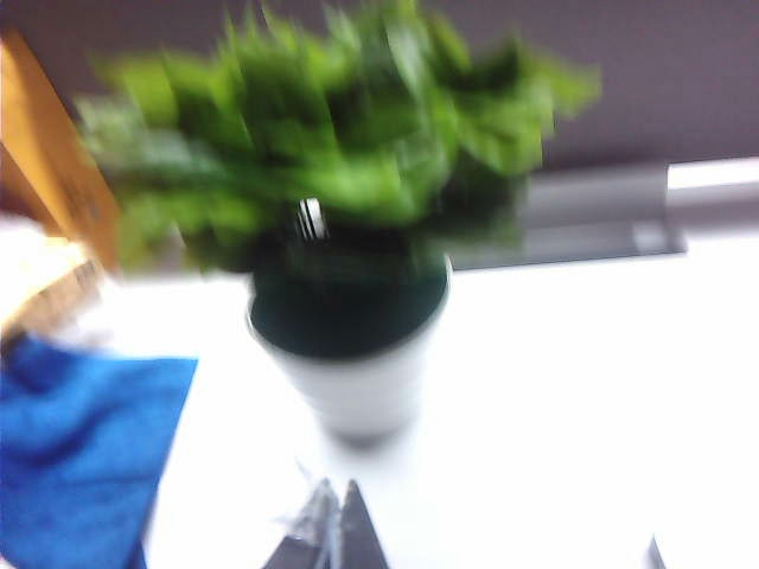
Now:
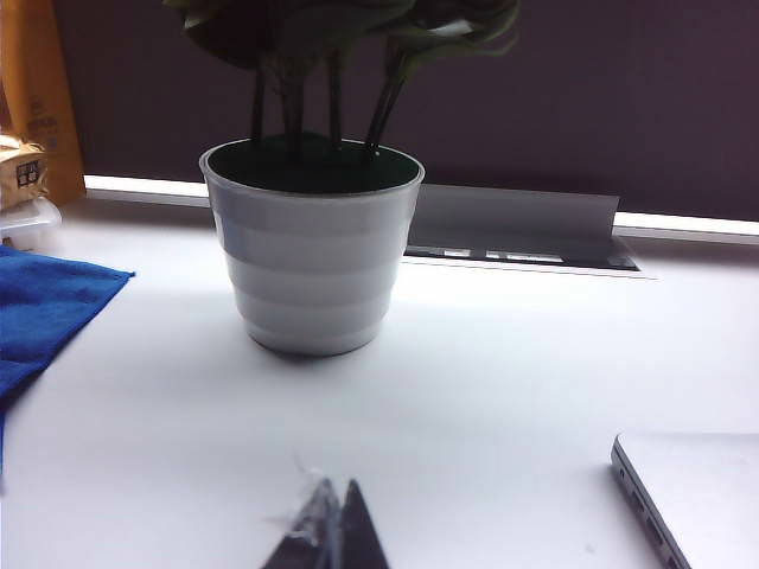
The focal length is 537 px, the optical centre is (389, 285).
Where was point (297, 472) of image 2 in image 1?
out of view
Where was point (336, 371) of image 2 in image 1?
[392, 458]
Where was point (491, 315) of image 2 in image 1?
[528, 355]
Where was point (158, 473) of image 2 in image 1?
out of view
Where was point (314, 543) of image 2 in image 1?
on the gripper
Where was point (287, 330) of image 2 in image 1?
[344, 430]
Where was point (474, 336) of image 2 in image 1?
[513, 388]
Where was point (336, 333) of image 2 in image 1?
[386, 426]
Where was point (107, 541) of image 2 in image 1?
out of view
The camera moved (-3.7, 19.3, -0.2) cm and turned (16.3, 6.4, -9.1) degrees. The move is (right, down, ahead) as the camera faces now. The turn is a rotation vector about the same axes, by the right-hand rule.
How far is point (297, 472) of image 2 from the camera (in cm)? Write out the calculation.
Match in image 1: out of view, so can't triangulate
Estimated depth: about 29.8 cm
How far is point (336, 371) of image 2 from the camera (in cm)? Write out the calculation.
Match in image 1: (392, 458)
Lens distortion: small
Corrected for the turn = (392, 458) rotated by (-16.3, -6.4, 9.1) degrees = (282, 644)
Disparity in y = 644 - 371 = 273 px
Pixels from centre = 644 - 285 = 359 px
Depth = (focal length * move down - pixels from centre * move ahead) / disparity = (537 * 19.3 - 359 * (-0.2)) / 273 = (10364.1 - (-71.8)) / 273 = 10435.9 / 273 = 38.2 cm
